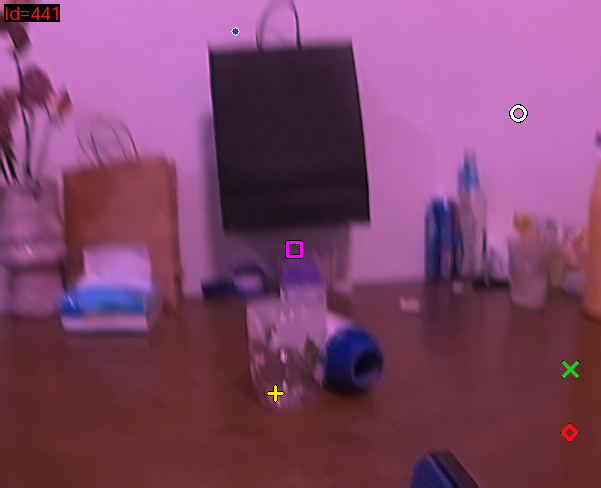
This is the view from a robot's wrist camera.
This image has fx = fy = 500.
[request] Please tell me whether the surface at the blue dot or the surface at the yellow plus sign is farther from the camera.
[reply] the surface at the blue dot
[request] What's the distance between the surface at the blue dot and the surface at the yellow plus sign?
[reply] Estimated: 73.0 cm.
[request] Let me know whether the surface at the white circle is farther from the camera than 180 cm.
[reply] no
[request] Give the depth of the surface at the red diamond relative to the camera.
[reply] 37.3 cm from the camera.
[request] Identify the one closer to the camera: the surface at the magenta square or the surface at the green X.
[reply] The surface at the green X is in front.
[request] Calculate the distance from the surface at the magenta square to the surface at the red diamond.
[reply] Approximately 66.2 cm.
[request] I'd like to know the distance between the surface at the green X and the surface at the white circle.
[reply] The distance is about 74.2 cm.
